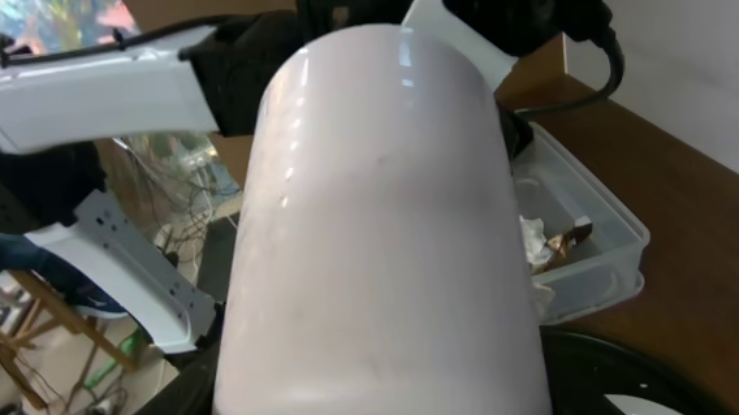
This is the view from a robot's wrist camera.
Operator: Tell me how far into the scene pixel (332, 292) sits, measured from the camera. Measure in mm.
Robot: 67 mm or so.
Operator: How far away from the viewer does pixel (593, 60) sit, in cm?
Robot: Approximately 86.8 cm.
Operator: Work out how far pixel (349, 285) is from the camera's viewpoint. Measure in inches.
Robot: Depth: 2.6 in.
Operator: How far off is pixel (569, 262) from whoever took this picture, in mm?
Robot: Roughly 583 mm.
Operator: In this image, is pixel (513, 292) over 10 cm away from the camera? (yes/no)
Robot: No
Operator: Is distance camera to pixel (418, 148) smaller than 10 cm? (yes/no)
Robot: Yes
